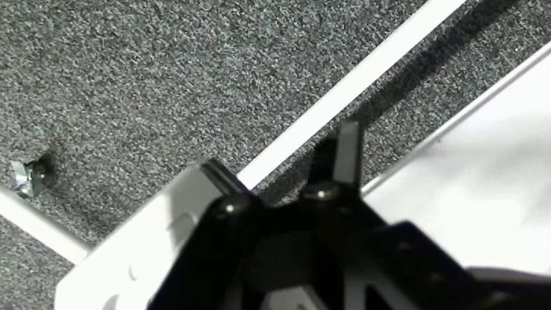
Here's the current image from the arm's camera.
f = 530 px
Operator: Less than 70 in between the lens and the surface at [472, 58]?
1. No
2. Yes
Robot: 2. Yes
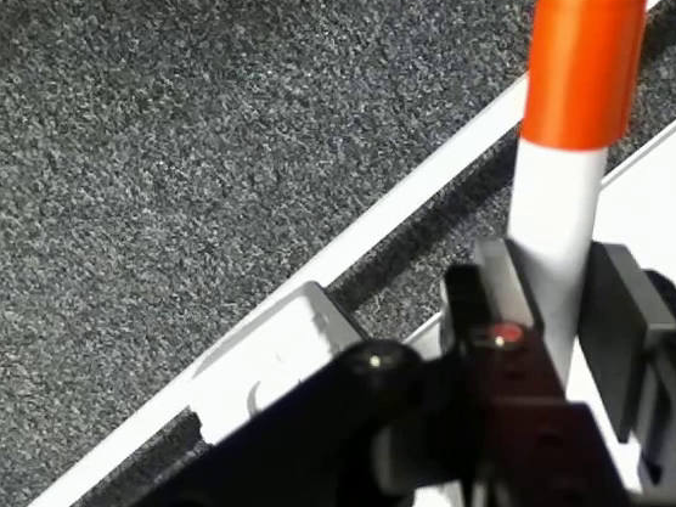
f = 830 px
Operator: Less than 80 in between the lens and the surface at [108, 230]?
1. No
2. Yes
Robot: 2. Yes
